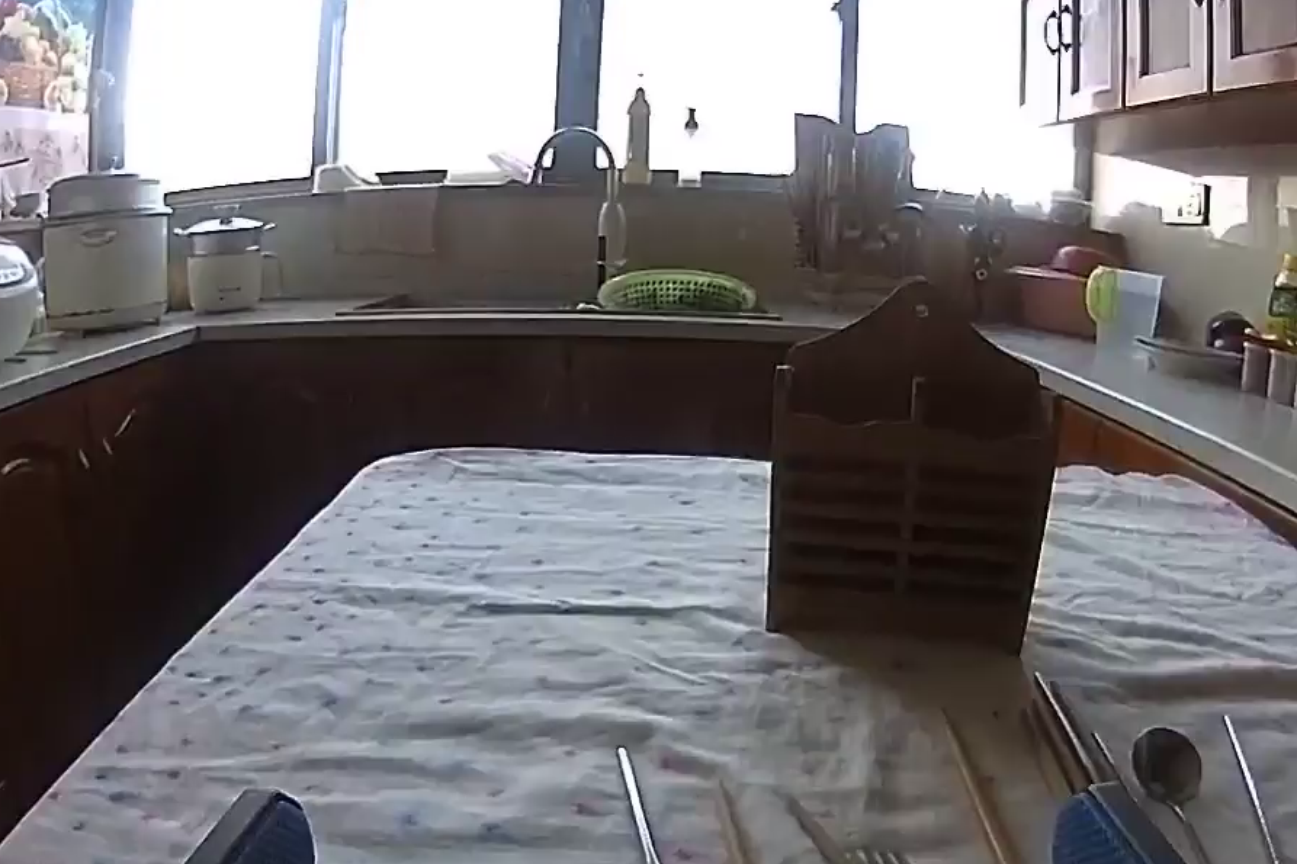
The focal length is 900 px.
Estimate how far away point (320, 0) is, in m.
1.868
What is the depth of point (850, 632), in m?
0.472
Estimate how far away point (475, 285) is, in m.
1.924
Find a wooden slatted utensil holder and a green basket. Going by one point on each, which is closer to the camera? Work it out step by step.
Wooden slatted utensil holder: at (909, 443), depth ≈ 43.4 cm
Green basket: at (676, 292), depth ≈ 155.5 cm
Depths: 43.4 < 155.5
Closer to the camera: wooden slatted utensil holder
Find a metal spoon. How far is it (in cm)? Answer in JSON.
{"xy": [1168, 764], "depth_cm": 33.0}
